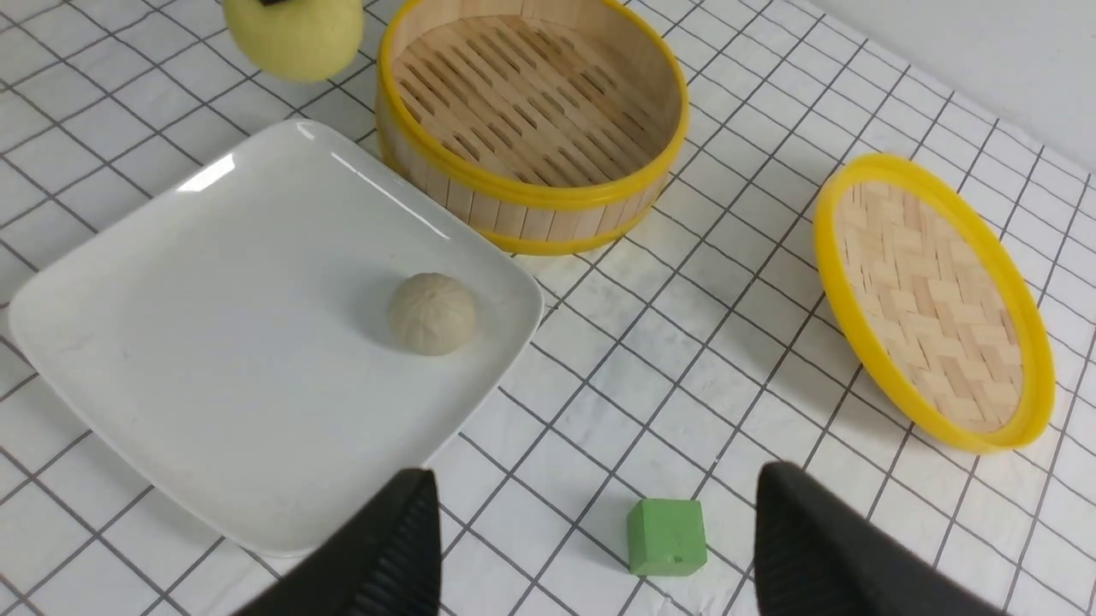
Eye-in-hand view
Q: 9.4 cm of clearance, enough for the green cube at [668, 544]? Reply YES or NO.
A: YES
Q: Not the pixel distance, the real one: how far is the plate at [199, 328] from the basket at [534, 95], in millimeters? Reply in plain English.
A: Between the plate at [199, 328] and the basket at [534, 95], the distance is 292 mm.
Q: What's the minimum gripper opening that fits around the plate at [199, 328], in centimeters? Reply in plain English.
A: The width across the plate at [199, 328] works out to 23.9 cm.
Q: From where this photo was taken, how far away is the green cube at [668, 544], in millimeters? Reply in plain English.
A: Seen from the camera, the green cube at [668, 544] lies at a depth of 416 mm.
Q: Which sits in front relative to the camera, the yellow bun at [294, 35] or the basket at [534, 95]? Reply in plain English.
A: The yellow bun at [294, 35] and the basket at [534, 95] differ in depth, and the closer of them is the yellow bun.
